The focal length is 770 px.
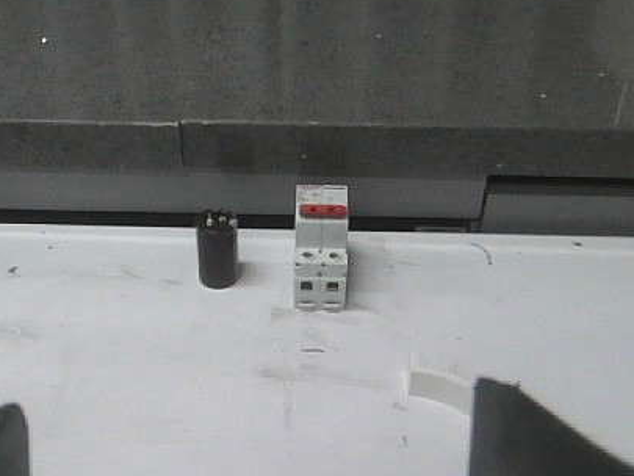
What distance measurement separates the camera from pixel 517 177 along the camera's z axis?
593mm

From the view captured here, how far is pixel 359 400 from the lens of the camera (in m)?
0.471

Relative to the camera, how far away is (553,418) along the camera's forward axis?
10.7 cm

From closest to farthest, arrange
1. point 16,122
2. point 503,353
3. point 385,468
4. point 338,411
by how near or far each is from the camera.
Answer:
point 385,468, point 338,411, point 503,353, point 16,122

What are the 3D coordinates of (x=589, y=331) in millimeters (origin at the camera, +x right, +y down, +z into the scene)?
(177, 61, 528)

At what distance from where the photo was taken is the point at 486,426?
0.371 ft

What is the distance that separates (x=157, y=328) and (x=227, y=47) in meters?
0.268

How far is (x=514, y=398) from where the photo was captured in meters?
0.113

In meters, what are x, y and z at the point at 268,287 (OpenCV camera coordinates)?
(-0.035, 0.036, 0.553)

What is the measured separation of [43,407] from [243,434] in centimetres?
12.4

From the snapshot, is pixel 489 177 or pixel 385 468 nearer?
pixel 385 468

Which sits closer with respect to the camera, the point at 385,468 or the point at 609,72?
the point at 385,468

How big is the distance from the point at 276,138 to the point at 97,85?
0.512 ft

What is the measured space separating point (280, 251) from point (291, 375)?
128 millimetres

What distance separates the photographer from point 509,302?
0.547m

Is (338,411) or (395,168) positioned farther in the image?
(395,168)

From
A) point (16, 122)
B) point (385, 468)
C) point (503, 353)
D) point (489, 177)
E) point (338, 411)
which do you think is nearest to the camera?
point (385, 468)

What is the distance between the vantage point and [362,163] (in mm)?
569

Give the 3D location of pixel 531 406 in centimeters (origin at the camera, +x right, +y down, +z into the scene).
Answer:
(2.9, 2.3, 11.0)

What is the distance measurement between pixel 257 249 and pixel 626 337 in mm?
259

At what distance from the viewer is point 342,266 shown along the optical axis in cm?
51.0

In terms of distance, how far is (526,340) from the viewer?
518 mm

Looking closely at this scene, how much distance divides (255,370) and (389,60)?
29.0 centimetres
